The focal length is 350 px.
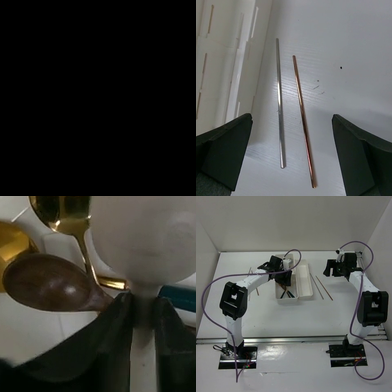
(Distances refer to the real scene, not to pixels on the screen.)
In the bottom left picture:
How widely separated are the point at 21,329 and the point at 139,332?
10.7 cm

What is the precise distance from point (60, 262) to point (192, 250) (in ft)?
0.32

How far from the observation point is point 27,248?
0.672 feet

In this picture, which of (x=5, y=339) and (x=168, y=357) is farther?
(x=5, y=339)

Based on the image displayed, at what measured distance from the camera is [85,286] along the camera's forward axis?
20.3cm

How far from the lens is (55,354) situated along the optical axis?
0.09 metres

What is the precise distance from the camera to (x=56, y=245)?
0.704 feet

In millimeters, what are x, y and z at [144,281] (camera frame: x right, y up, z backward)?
(16, 5, -122)

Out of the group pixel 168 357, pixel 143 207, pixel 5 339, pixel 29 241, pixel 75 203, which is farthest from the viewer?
pixel 5 339

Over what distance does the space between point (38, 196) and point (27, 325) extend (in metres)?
0.08

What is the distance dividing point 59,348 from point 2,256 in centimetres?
12.4

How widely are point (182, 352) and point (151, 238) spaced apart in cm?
3.9

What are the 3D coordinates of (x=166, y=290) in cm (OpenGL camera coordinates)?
(4.5, 0.3, -22.4)

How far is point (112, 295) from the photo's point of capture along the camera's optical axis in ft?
0.74

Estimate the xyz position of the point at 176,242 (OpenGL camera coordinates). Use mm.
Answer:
(25, 16, -109)

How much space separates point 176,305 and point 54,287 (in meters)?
0.08

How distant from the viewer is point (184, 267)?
11.6cm

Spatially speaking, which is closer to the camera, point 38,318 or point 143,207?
point 143,207

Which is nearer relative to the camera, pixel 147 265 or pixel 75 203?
pixel 147 265

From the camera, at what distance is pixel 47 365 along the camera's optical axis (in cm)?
7.9

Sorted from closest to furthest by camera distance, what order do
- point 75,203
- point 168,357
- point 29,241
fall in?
1. point 168,357
2. point 75,203
3. point 29,241

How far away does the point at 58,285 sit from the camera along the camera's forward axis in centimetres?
19.5

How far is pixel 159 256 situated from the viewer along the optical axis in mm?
111
